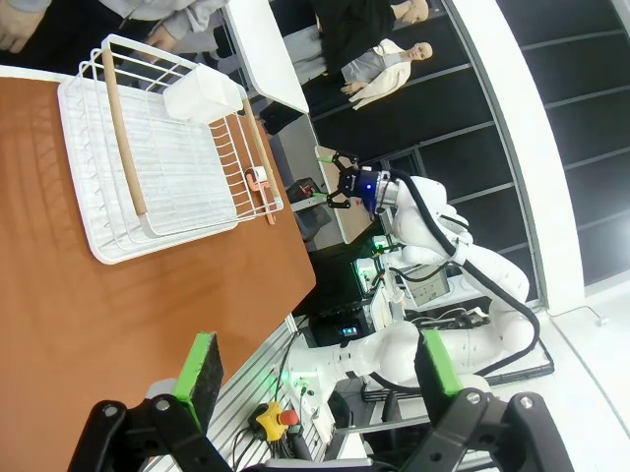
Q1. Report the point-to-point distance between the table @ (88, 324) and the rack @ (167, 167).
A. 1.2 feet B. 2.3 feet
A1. A

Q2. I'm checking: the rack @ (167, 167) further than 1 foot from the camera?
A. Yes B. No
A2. A

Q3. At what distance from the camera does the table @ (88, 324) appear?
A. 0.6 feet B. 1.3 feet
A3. B

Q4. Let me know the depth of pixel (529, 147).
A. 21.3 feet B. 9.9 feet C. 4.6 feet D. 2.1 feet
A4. B

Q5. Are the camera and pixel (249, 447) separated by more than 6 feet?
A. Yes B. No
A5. B

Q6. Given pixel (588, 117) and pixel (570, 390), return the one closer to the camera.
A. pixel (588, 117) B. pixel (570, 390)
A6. B

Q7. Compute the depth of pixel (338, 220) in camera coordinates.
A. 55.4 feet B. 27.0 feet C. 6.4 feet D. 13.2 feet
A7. C

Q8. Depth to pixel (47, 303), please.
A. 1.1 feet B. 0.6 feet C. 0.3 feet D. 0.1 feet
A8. A

